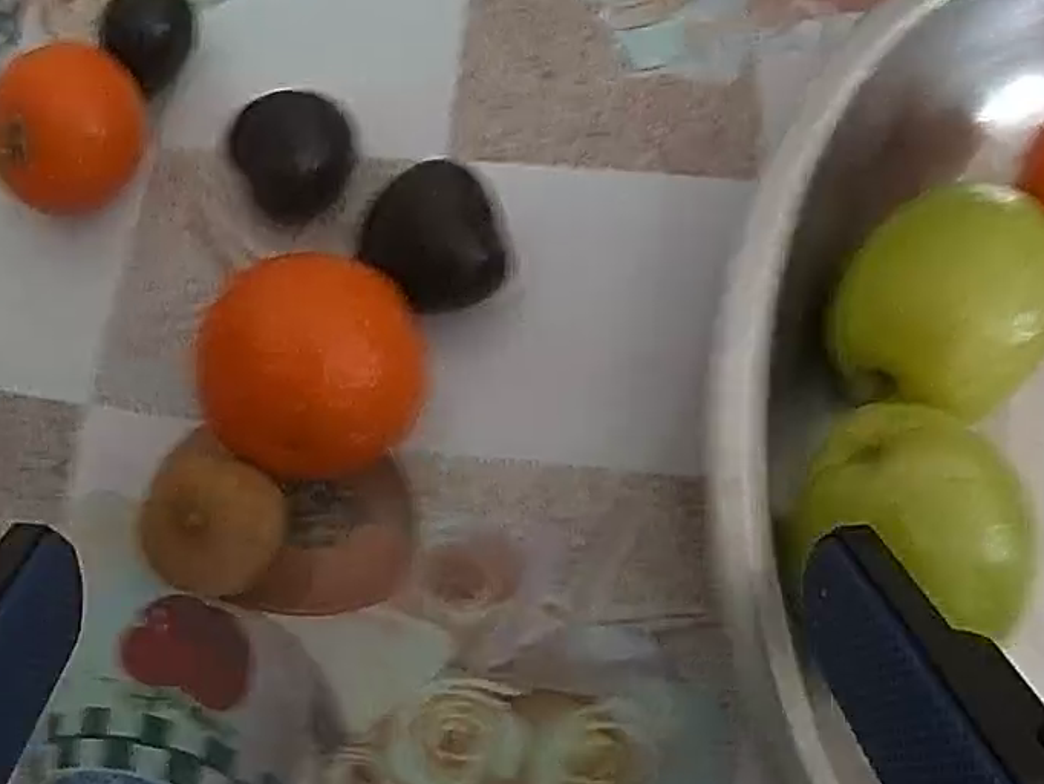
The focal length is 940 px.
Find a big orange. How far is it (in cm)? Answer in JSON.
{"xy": [306, 352], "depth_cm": 14.8}
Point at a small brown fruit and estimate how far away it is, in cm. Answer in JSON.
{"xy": [213, 518], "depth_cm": 15.0}
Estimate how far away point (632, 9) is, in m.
0.206
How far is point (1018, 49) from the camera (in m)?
0.172
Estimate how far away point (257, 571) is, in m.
0.154
